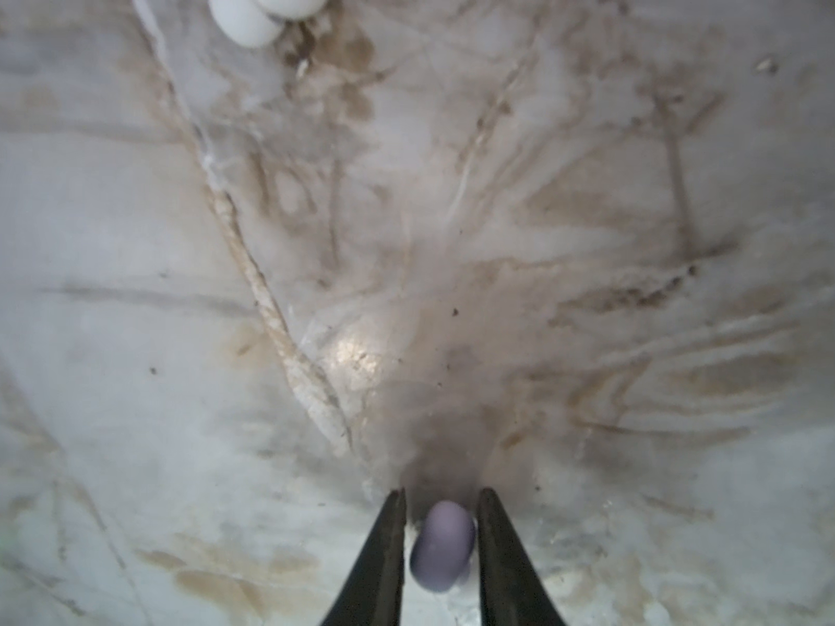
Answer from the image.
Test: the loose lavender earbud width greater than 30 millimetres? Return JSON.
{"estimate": false}

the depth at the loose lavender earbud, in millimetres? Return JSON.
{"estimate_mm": 86}

